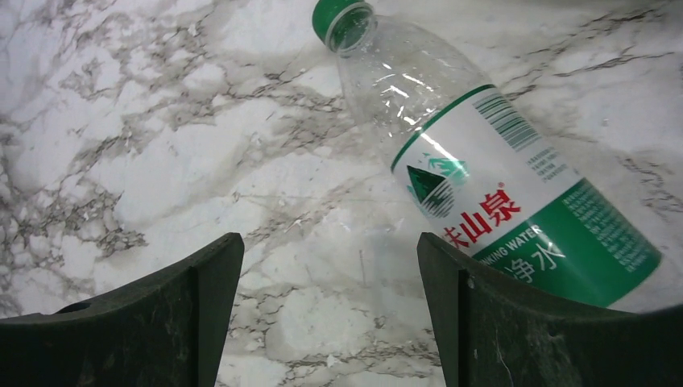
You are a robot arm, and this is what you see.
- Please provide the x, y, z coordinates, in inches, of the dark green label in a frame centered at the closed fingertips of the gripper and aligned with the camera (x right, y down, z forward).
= [3.6, 0.1, -0.9]
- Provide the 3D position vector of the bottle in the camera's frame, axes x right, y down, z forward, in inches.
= [2.5, 0.1, 5.2]
